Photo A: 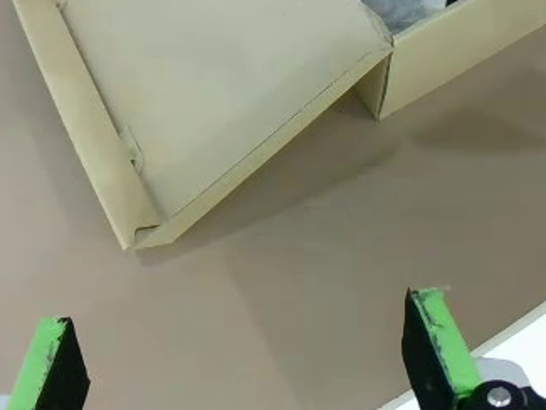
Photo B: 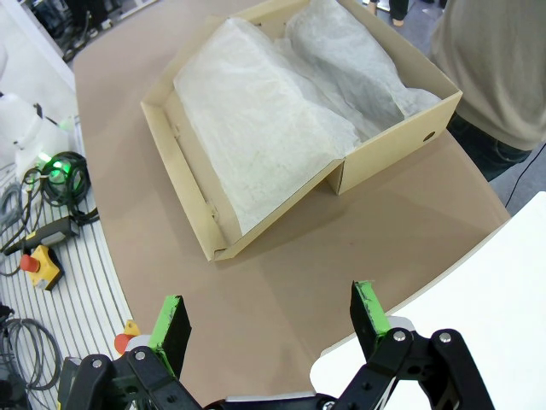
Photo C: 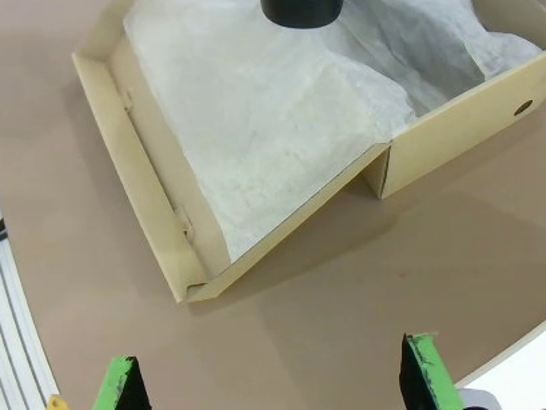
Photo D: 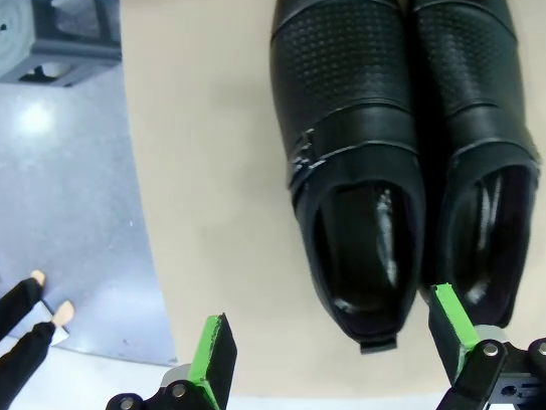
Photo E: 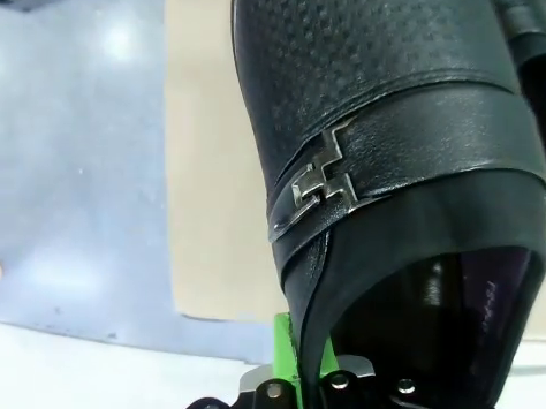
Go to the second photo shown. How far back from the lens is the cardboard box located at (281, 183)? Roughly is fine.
39 cm
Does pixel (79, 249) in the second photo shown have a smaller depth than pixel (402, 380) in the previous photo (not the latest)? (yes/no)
no
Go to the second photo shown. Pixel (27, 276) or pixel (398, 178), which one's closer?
pixel (398, 178)
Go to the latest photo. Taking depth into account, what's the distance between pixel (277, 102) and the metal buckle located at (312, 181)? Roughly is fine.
3 cm
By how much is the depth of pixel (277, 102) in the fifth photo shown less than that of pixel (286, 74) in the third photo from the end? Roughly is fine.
28 cm
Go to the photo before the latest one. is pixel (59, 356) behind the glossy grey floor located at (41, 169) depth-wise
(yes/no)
yes
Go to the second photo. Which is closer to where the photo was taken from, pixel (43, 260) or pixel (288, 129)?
pixel (288, 129)
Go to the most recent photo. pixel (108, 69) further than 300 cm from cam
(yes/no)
no
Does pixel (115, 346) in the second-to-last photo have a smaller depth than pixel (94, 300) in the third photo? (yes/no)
no
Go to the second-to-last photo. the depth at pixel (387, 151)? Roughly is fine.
17 cm
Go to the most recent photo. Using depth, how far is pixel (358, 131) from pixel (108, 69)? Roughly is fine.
126 cm
